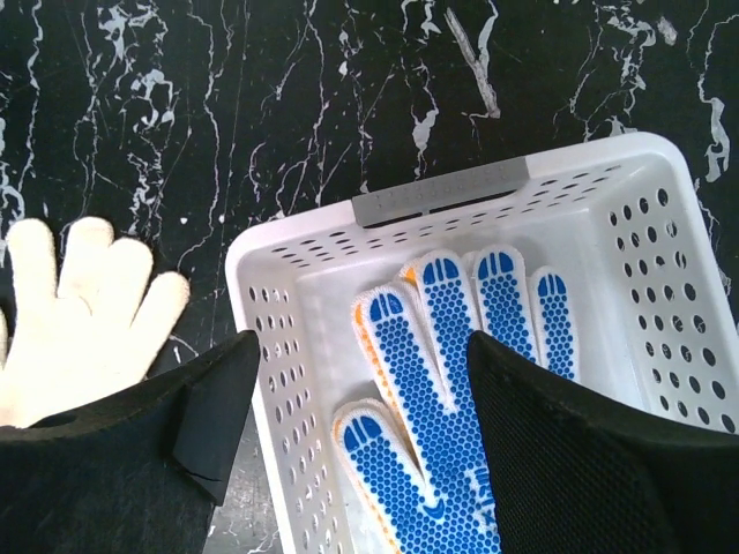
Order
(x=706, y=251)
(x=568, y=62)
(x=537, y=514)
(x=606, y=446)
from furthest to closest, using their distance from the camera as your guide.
(x=568, y=62), (x=706, y=251), (x=537, y=514), (x=606, y=446)

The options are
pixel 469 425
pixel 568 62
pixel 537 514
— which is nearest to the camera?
pixel 537 514

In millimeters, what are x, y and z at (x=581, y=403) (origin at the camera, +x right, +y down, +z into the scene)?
(40, 23, 86)

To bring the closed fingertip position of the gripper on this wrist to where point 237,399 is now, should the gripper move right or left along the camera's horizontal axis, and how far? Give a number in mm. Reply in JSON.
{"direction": "left", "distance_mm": 34}

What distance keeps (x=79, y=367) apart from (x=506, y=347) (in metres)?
0.290

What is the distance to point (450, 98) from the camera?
290 mm

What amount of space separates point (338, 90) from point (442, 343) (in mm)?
178

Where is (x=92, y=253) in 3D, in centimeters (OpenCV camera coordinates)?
(-18.6, -1.9, 30.2)

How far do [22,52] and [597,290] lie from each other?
1.399 ft

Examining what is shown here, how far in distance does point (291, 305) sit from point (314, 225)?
0.262 feet

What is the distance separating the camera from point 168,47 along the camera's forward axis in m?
0.312

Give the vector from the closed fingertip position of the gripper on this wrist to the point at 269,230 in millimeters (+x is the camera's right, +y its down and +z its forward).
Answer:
(-44, -43, 60)

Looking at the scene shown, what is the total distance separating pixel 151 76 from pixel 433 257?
23.5cm

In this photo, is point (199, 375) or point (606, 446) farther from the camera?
point (199, 375)

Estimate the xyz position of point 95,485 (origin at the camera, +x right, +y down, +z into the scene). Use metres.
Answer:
(-0.037, 0.027, 0.060)

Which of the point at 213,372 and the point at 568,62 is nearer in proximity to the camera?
the point at 213,372

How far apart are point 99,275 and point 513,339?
10.46 inches

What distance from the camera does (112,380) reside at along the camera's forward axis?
0.964 feet

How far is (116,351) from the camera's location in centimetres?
29.5

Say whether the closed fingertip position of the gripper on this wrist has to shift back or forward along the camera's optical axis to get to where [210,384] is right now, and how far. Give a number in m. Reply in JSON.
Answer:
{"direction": "back", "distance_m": 0.046}

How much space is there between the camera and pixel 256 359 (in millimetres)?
147

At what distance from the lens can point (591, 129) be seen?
0.280 metres

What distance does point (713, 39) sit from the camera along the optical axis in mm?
277

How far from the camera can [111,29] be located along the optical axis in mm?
318

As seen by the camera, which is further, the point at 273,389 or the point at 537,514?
the point at 273,389

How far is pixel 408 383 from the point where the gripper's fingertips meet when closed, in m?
0.112

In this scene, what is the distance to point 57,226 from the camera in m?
0.311
